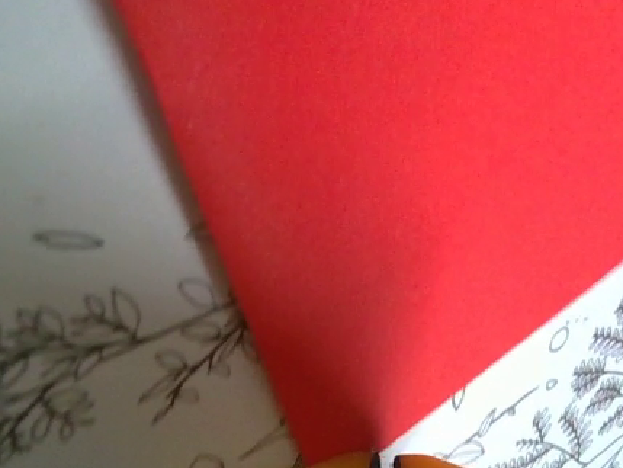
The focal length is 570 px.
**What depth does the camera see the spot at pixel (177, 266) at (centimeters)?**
I'd say 6.3 centimeters.

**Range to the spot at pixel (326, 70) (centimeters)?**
Close to 6.4 centimeters.

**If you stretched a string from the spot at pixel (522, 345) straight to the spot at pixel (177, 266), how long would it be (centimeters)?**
It's about 7.4 centimeters.

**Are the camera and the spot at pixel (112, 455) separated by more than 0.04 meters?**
yes

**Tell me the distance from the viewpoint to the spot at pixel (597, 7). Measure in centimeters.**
Its depth is about 8.7 centimeters.

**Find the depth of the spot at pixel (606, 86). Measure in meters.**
0.094 meters from the camera.

